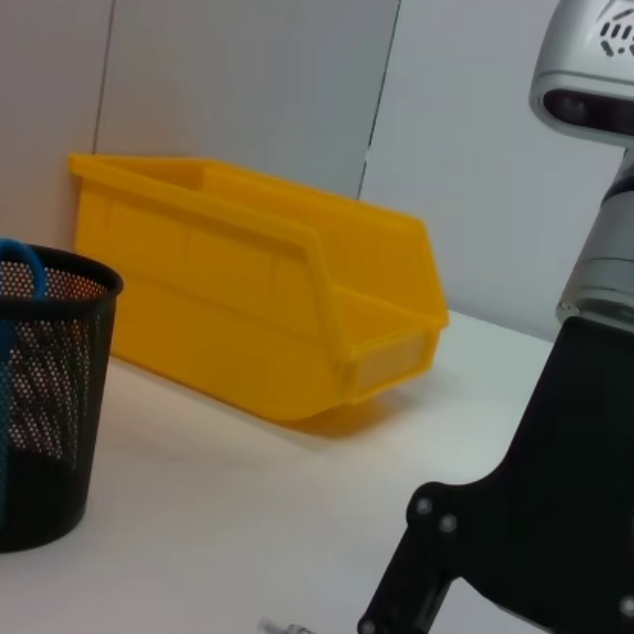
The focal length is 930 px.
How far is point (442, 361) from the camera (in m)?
0.730
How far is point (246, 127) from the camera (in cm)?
74.0
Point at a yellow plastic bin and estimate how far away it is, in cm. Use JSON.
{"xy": [271, 287], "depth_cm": 51.7}
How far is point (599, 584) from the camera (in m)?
0.245
